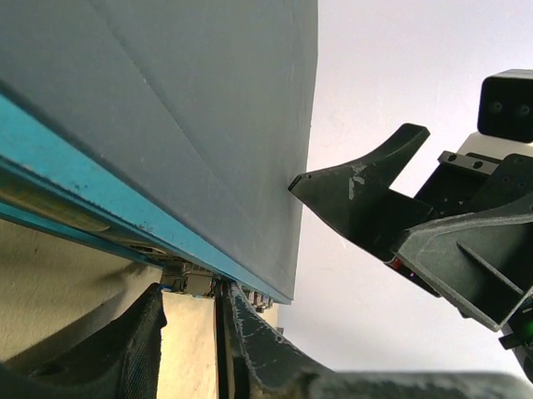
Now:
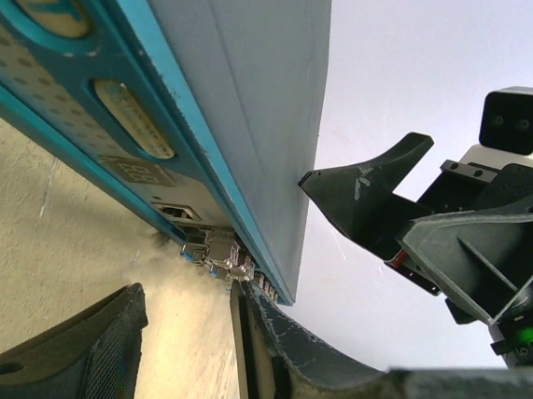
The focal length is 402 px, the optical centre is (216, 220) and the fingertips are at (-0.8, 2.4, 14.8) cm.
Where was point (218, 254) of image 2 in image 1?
[197, 286]
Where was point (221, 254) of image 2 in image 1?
[200, 287]
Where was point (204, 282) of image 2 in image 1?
[192, 298]
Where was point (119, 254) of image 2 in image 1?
[85, 298]
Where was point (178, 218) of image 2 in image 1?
[149, 252]
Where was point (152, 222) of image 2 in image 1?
[123, 255]
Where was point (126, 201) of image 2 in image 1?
[87, 243]
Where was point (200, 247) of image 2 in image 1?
[178, 278]
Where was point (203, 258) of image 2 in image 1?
[182, 289]
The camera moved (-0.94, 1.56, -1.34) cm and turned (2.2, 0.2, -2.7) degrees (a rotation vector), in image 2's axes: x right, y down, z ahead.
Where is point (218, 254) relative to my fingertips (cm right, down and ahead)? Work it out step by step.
In image 1: (197, 286)
Lens distortion: small
With the camera's turn undone = (197, 286) rotated by (-2.2, -0.2, 2.7) degrees = (192, 301)
Shift in y = 301 - 254 = 47 px
Pixels from centre = 301 - 220 = 81 px
Depth = (focal length * move down - pixels from centre * move ahead) / shift = (402 * 1.56 - 81 * (-1.34)) / 47 = (627.12 - (-108.54)) / 47 = 735.66 / 47 = 15.7 cm
Right of the camera = (x - centre x) * depth / focal length = (218 - 216) * 15.7 / 402 = 0.1 cm
Down from the camera = (y - centre y) * depth / focal length = (254 - 220) * 15.7 / 402 = 1.3 cm
Offset = (right, down, depth) - fingertips = (0.1, 1.3, 15.7) - (-0.8, 2.4, 14.8) = (0.9, -1.1, 0.9) cm
Between the fingers? maybe
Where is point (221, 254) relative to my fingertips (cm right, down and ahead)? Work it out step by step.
In image 1: (200, 287)
Lens distortion: small
With the camera's turn undone = (200, 287) rotated by (-2.2, -0.2, 2.7) degrees = (195, 302)
Shift in y = 302 - 254 = 48 px
Pixels from centre = 302 - 220 = 82 px
Depth = (focal length * move down - pixels from centre * move ahead) / shift = (402 * 1.56 - 82 * (-1.34)) / 48 = (627.12 - (-109.88)) / 48 = 737 / 48 = 15.4 cm
Right of the camera = (x - centre x) * depth / focal length = (221 - 216) * 15.4 / 402 = 0.2 cm
Down from the camera = (y - centre y) * depth / focal length = (254 - 220) * 15.4 / 402 = 1.3 cm
Offset = (right, down, depth) - fingertips = (0.2, 1.3, 15.4) - (-0.8, 2.4, 14.8) = (1.0, -1.1, 0.6) cm
Between the fingers? maybe
